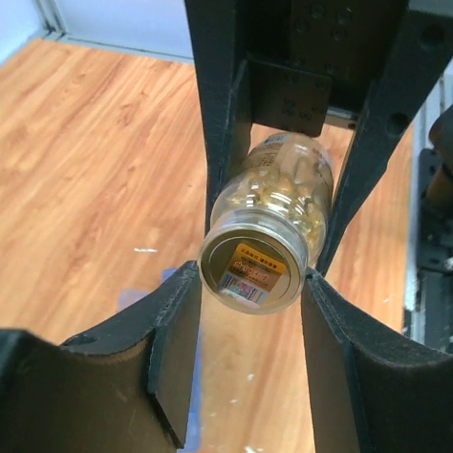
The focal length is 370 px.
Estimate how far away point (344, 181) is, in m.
0.16
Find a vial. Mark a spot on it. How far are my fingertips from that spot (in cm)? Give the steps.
Where the fingertips would meet: at (252, 273), depth ≈ 14.9 cm
Vial: at (264, 238), depth ≈ 12.6 cm
Forward = object depth − fingertip depth = 12.6 − 14.9 = -2.3 cm
Right of the fingertips ≈ 0.4 cm
Down from the fingertips ≈ -1.5 cm
Distance = √(forward² + right² + down²) = √((-2.3)² + 0.4² + (-1.5)²) = 2.8 cm
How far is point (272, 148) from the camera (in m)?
0.17
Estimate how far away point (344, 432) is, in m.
0.08
